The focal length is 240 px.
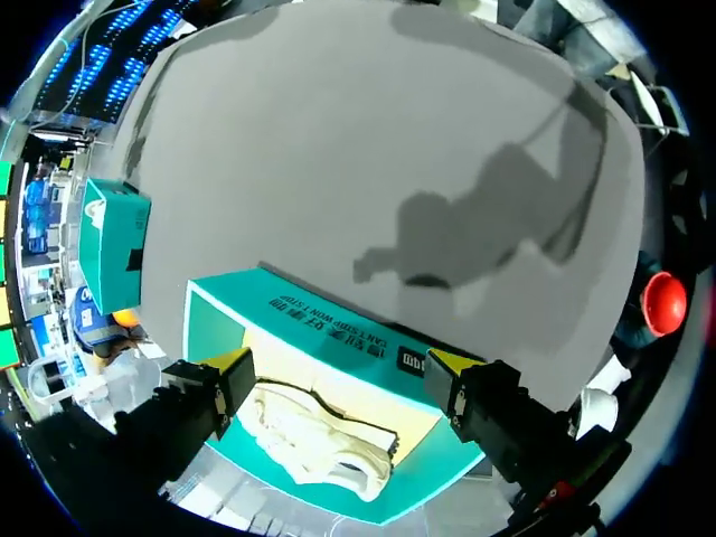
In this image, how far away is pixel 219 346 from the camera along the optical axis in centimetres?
30.2

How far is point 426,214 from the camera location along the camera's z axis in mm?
284

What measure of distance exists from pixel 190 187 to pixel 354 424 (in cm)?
53.1

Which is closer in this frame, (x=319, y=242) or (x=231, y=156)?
(x=319, y=242)

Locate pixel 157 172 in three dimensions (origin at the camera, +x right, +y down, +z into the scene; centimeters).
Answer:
(-48.3, -23.6, 41.6)

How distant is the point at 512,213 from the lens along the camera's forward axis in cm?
25.3

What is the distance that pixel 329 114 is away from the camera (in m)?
0.301

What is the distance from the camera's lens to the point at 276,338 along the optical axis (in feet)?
0.639

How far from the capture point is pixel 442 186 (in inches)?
10.82

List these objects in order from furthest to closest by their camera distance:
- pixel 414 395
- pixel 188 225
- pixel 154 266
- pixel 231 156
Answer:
pixel 154 266 > pixel 188 225 > pixel 231 156 > pixel 414 395

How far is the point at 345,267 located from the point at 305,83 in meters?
0.316

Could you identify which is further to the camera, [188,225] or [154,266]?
[154,266]

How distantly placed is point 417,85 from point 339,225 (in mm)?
246

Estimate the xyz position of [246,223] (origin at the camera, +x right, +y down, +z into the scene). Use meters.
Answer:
(-0.163, -0.069, 0.351)

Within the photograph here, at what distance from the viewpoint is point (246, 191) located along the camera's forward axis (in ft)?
1.139

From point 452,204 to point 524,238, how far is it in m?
0.113

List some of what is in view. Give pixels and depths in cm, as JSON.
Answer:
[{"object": "shoe", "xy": [318, 437], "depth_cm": 27.2}]

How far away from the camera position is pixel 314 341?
0.212m
